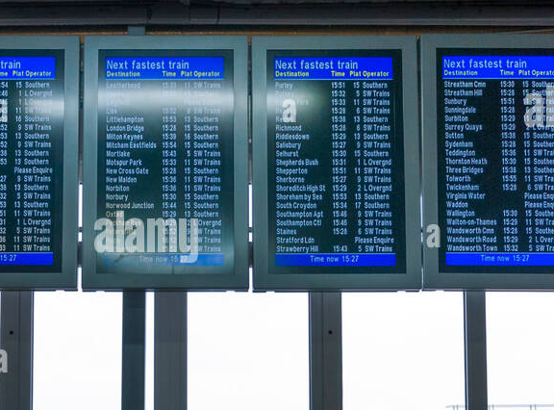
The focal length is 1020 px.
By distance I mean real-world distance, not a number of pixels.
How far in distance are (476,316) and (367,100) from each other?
226cm

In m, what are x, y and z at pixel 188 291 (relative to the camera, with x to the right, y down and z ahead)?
(-0.42, 0.41, 4.79)

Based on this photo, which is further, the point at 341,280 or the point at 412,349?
the point at 412,349

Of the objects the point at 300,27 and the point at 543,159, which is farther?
the point at 300,27

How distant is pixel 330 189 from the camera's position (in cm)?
502

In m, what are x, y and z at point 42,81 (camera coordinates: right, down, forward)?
(-1.15, -0.61, 4.96)

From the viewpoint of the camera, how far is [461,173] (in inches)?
201

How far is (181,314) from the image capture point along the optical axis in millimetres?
6581

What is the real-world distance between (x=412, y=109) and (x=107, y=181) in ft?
5.02

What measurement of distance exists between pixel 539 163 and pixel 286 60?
132cm

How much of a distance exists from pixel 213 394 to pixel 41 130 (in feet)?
7.85

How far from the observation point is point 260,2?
20.3 ft

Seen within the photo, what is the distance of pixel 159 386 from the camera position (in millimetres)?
6478

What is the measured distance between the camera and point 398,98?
5166 millimetres

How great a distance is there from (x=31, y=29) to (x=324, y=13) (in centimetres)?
192

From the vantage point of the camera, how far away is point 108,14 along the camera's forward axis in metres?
6.16

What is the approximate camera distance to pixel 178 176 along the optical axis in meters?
4.95

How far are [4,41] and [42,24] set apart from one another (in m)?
1.40

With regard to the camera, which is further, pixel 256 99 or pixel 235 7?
pixel 235 7

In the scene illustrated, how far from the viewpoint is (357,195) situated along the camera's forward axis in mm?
5029

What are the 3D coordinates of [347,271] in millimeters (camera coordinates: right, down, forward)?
(332, 320, 4920)
